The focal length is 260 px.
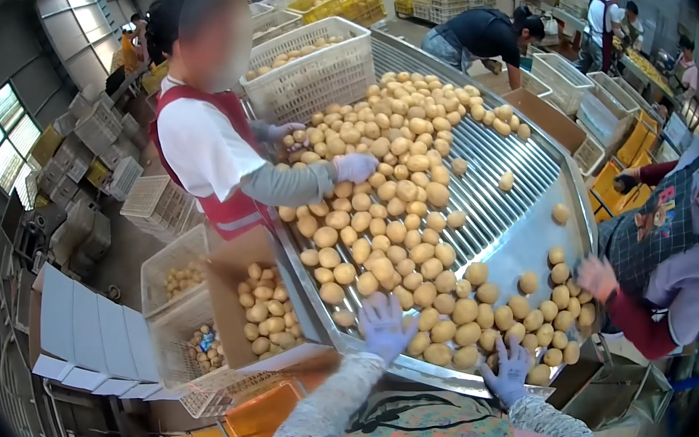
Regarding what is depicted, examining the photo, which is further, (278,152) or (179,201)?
(179,201)

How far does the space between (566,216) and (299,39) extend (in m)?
1.288

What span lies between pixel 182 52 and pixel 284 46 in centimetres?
73.6

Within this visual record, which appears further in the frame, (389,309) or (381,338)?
(389,309)

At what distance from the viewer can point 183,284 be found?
4.178 ft

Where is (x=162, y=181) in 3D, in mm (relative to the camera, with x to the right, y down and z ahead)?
(-1320, -248, 1502)

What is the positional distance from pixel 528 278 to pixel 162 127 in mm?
1007

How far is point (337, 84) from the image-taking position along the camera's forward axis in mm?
952

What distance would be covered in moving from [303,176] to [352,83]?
573mm

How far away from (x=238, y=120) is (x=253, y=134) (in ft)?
0.801

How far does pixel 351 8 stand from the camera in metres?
1.157

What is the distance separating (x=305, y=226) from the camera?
2.521 feet

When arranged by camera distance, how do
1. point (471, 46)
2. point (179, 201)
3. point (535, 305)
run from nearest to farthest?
1. point (535, 305)
2. point (471, 46)
3. point (179, 201)

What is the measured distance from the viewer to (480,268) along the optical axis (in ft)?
2.010

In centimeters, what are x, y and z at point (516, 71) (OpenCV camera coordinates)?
(105.6, -90.0, 120.7)

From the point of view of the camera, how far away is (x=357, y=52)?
0.863 m

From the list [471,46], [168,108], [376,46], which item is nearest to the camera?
[168,108]

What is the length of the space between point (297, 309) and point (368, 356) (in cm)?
28.1

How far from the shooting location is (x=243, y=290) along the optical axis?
88.1cm

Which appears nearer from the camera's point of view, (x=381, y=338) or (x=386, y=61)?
(x=381, y=338)

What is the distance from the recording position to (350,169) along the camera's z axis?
0.713m

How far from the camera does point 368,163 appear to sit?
0.725m

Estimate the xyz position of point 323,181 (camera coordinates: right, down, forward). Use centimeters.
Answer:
(-6.7, -9.3, 66.4)
